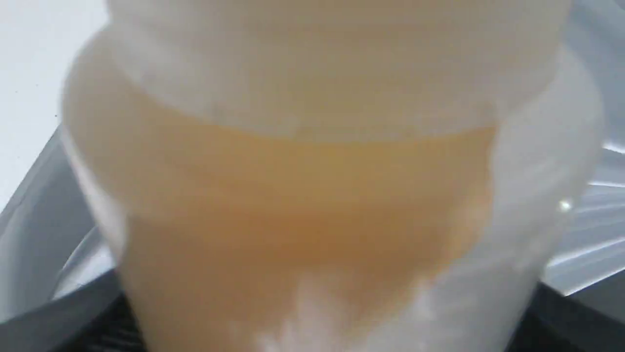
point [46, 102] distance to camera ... 35 cm
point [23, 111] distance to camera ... 34 cm
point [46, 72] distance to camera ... 33 cm
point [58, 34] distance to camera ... 31 cm
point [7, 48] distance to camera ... 28 cm
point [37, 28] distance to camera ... 29 cm
